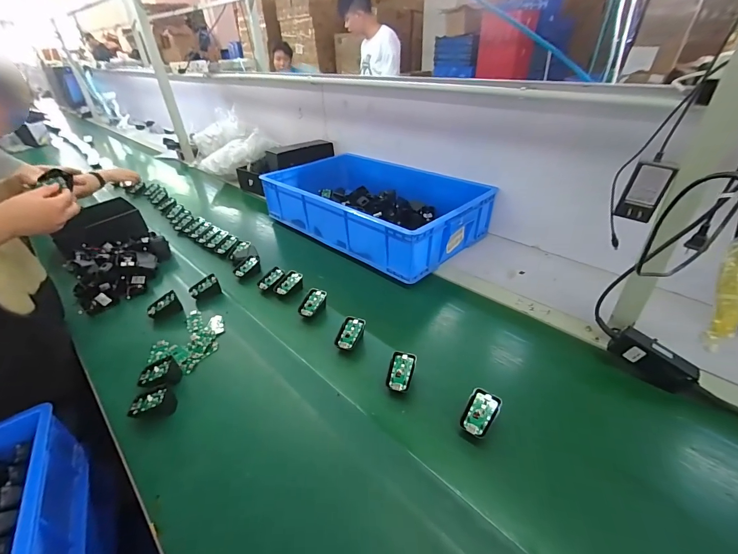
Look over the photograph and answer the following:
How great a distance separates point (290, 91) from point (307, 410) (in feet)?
4.504

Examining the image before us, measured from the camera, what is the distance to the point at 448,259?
89.5cm

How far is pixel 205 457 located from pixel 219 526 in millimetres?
102

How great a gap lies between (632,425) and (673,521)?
0.174 meters

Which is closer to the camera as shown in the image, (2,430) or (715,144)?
(715,144)

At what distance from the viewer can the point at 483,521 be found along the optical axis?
1.400ft

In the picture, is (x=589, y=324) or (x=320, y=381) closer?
(x=320, y=381)

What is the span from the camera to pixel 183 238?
1101mm

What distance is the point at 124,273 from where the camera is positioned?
33.89 inches

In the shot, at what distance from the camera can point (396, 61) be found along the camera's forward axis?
2.338m

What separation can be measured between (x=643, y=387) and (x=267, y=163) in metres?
1.244

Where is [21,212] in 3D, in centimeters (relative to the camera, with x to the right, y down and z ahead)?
(-59.3, -11.0, 58.4)

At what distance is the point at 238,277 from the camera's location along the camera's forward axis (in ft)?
2.936

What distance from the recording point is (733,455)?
48.4 centimetres

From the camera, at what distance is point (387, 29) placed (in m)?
2.323

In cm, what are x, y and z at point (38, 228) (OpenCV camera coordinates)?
(-58.9, -8.7, 61.0)

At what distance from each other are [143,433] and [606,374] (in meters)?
0.817

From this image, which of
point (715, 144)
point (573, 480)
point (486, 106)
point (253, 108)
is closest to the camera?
point (715, 144)

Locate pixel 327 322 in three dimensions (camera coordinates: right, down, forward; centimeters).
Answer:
(-9.2, 10.0, 76.0)

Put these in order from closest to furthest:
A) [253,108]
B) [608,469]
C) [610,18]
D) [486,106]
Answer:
[608,469]
[486,106]
[610,18]
[253,108]

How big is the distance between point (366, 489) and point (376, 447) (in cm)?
5.4

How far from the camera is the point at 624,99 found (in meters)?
0.629
